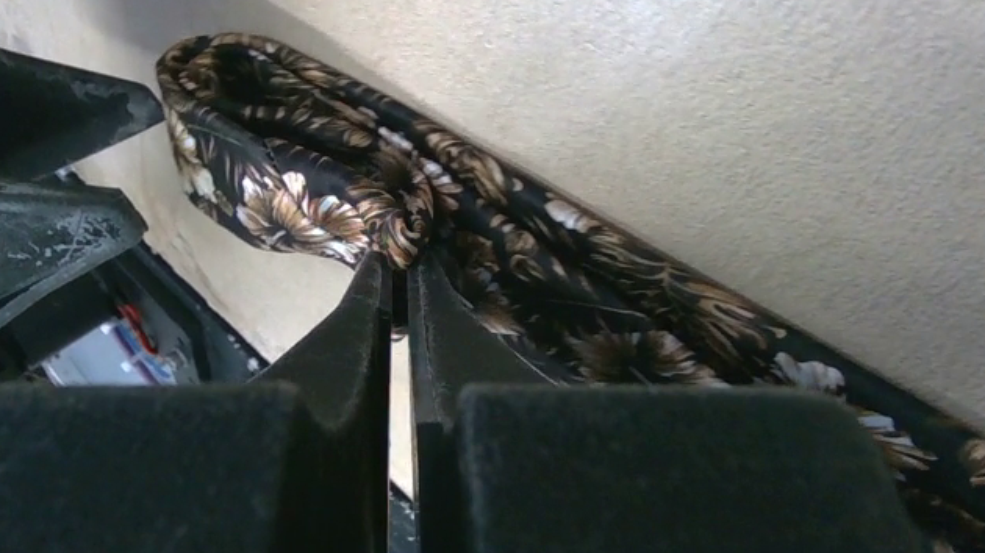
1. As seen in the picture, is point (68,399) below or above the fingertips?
below
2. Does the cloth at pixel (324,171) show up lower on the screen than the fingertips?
no
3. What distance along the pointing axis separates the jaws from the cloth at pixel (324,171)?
approx. 9 mm
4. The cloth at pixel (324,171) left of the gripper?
yes
